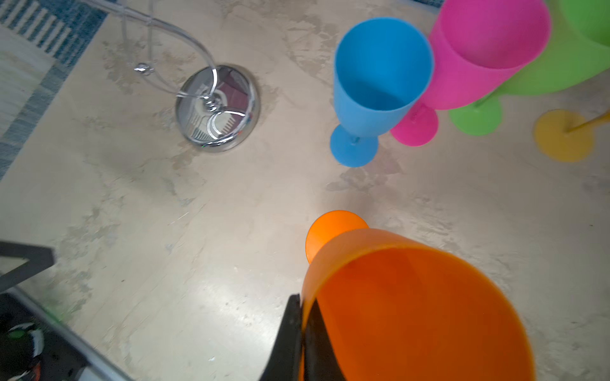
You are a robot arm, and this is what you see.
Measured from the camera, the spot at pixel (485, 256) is 0.29 meters away.
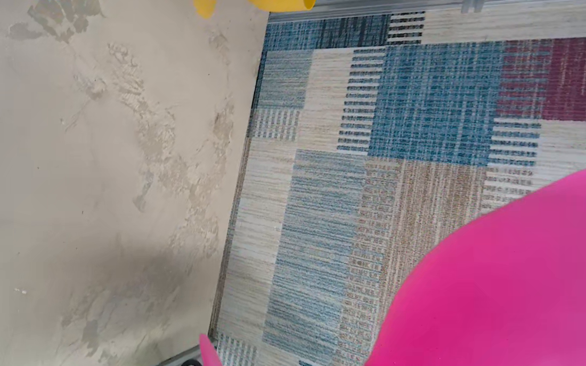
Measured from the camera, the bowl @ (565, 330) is 0.13 meters away.
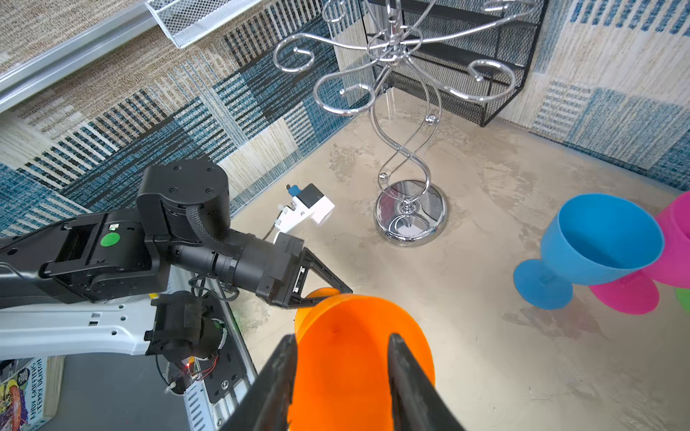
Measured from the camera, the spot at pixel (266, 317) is 0.48 meters away.
